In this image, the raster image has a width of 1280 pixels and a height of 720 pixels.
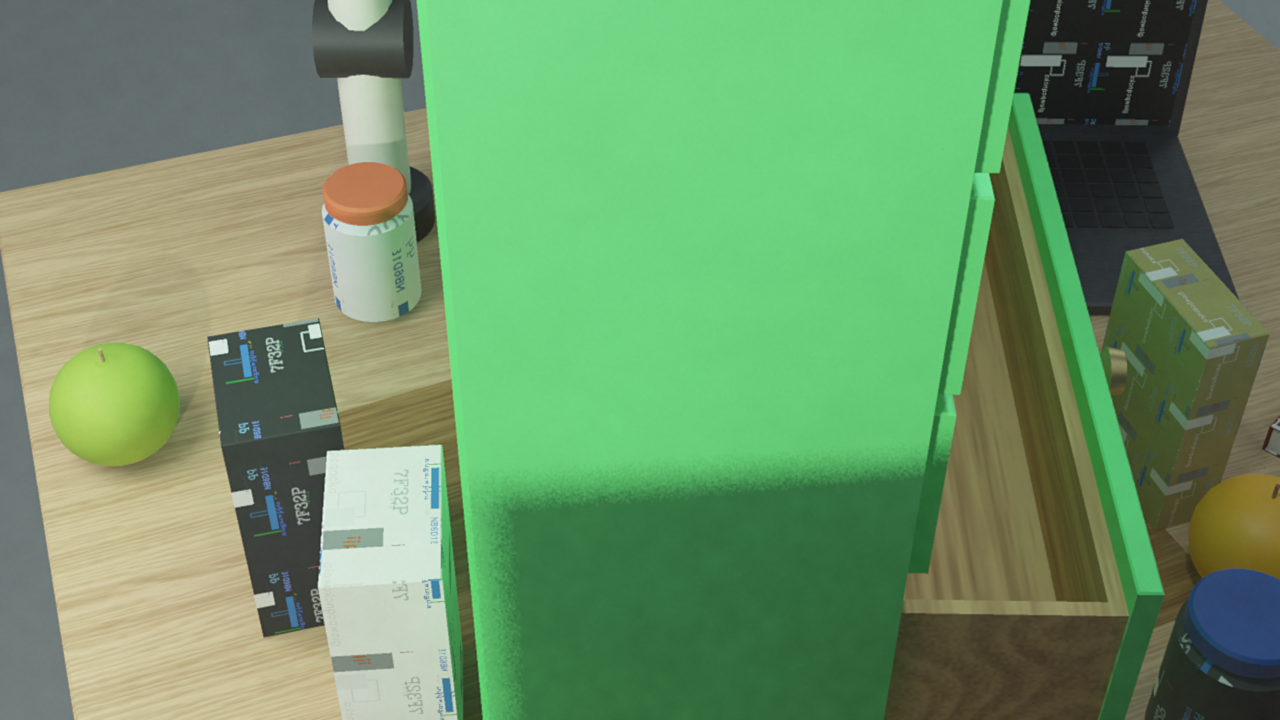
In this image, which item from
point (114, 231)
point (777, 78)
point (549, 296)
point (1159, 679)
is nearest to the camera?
point (777, 78)

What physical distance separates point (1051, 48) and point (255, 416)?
2.380 feet

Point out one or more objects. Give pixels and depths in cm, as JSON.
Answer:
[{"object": "box", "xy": [391, 585], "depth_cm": 84.4}]

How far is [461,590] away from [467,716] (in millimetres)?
94

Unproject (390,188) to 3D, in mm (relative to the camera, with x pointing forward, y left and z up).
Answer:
(1189, 170, 117)

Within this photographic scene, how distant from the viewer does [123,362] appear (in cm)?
110.1

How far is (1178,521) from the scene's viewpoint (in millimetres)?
1099

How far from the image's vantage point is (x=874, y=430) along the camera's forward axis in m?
0.70

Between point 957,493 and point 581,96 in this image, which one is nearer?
point 581,96

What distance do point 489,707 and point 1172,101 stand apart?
2.728 ft

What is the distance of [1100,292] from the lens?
125.2 centimetres

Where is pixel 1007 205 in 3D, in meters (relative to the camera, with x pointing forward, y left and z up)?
(1.038, -0.219, 0.092)

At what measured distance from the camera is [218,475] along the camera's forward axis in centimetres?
113.0

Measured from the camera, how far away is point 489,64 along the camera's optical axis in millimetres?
584

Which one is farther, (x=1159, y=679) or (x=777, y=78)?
(x=1159, y=679)

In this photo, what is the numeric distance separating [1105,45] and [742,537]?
760 millimetres

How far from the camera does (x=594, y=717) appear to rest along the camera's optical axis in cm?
82.8

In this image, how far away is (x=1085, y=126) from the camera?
1.40 metres
